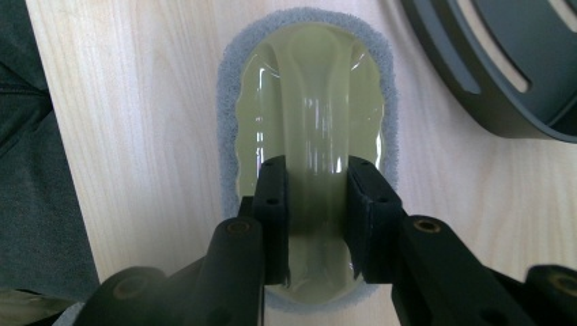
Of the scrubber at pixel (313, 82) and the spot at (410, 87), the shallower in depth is the scrubber at pixel (313, 82).
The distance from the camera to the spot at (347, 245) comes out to 9 cm.
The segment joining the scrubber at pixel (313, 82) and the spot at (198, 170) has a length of 12 cm.
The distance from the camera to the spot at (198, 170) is 18 cm.
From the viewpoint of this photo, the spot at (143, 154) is 18 cm away.
